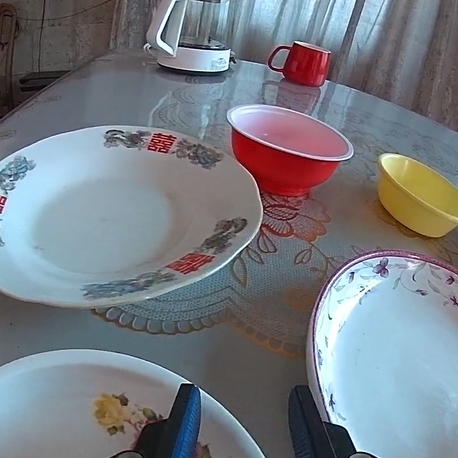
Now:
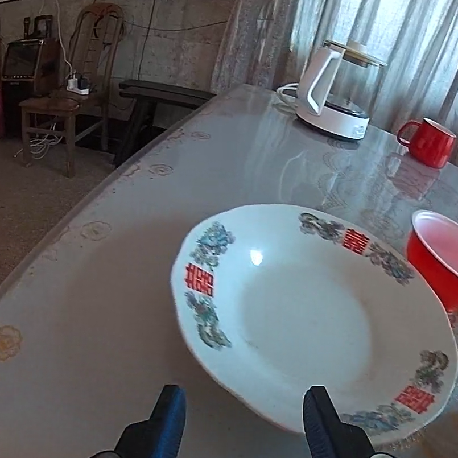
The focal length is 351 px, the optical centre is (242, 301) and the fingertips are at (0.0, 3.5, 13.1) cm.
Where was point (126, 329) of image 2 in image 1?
out of view
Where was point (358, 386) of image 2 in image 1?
[139, 267]
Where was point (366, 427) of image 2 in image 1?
[109, 291]
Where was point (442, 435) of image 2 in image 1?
[267, 314]
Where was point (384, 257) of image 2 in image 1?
[191, 149]
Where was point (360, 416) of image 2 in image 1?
[111, 284]
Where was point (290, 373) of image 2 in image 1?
[65, 265]
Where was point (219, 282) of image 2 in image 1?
[11, 201]
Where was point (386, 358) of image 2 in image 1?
[182, 239]
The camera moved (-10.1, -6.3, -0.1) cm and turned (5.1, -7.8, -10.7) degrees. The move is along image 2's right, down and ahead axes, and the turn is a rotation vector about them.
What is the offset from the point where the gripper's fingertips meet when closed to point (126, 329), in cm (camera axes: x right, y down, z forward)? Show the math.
In image 1: out of view, so can't triangulate
Depth by eye ≈ 21.0 cm
Right of the camera ≈ -7.3 cm
Down from the camera ≈ 1.8 cm
Offset = (right, down, depth) - fingertips = (-7.3, 1.8, 21.0) - (0.0, 3.5, 13.1) = (-7.3, -1.7, 7.9) cm
If I closed now, would that point be between the fingertips? no
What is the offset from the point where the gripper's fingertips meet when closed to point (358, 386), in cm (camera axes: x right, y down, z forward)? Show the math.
In image 1: (139, 267)
Lens distortion: small
Without the rotation = (139, 267) rotated by (-5.1, 7.8, 10.7) degrees = (194, 285)
Parallax in x = 194 - 358 = -164 px
Pixels from centre = 194 - 242 = -48 px
Depth = (focal length · move right - pixels from centre · move ahead) / parallax = (351 · (-10.1) - (-48) · (-0.1)) / (-164) = (-3545.1 - 4.8) / (-164) = -3549.9 / (-164) = 21.6 cm
Right of the camera ≈ 7.6 cm
Down from the camera ≈ 5.6 cm
Offset = (right, down, depth) - fingertips = (7.6, 5.6, 21.6) - (0.0, 3.5, 13.1) = (7.6, 2.1, 8.5) cm
If I closed now, would that point be between the fingertips? no
